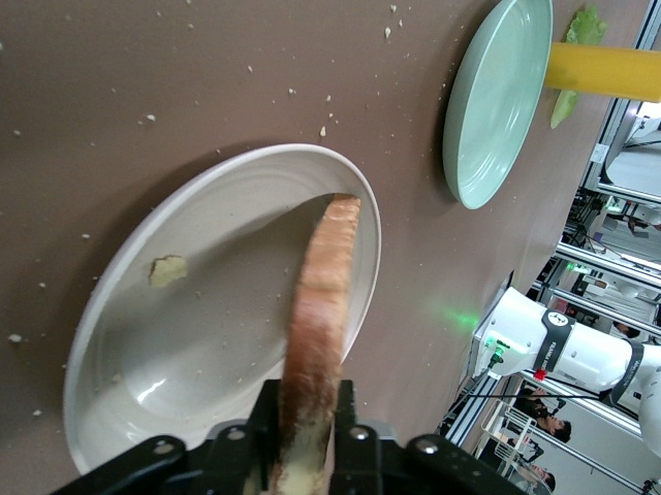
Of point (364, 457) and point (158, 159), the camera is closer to point (364, 457).
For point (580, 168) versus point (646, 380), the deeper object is point (580, 168).
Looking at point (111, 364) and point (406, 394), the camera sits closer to point (111, 364).
